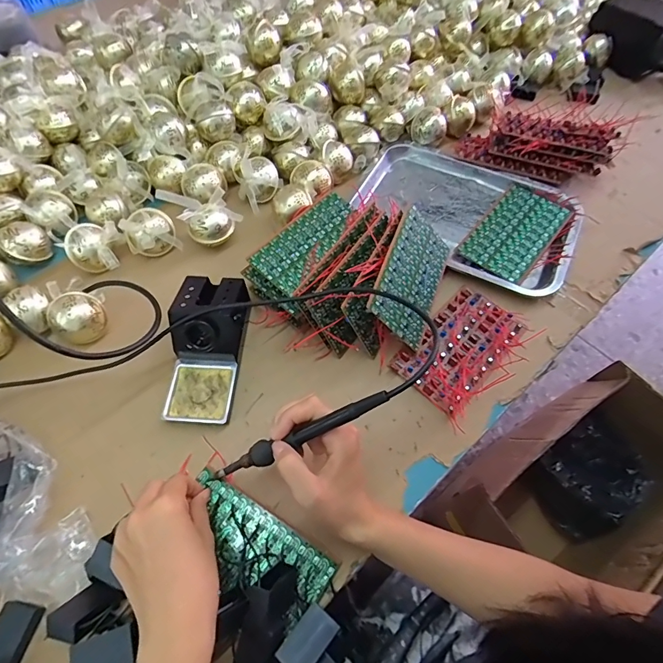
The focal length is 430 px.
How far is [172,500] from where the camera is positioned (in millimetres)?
330

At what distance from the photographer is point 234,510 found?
0.411 m

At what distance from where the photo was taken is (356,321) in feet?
1.547

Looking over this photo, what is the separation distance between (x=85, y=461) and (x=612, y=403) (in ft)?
3.229

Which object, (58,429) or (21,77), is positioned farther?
(21,77)

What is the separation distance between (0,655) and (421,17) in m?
0.988

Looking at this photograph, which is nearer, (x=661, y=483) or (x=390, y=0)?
(x=390, y=0)

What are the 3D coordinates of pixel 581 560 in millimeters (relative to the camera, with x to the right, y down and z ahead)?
(594, 544, 1014)

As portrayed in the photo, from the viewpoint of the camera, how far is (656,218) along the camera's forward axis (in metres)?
0.789

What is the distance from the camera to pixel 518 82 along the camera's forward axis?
0.750 m

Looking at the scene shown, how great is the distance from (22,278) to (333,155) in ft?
1.481

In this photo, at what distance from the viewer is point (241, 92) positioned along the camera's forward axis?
0.619 m

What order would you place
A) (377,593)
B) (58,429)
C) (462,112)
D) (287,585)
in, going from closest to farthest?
1. (287,585)
2. (58,429)
3. (377,593)
4. (462,112)

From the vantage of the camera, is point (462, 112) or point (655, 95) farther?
point (655, 95)

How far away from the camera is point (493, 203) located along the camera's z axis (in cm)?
61.4

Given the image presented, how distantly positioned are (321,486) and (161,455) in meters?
0.204

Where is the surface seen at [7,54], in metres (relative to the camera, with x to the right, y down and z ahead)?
(-0.580, -0.496, 0.763)

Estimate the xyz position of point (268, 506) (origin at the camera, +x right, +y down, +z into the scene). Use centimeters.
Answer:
(-6.4, 17.6, 42.8)

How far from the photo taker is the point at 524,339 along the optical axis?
500 millimetres

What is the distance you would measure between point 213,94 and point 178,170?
0.118 m

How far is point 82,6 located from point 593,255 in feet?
3.262

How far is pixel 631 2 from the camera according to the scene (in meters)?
0.793

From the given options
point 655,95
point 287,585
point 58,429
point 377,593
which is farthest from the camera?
point 655,95
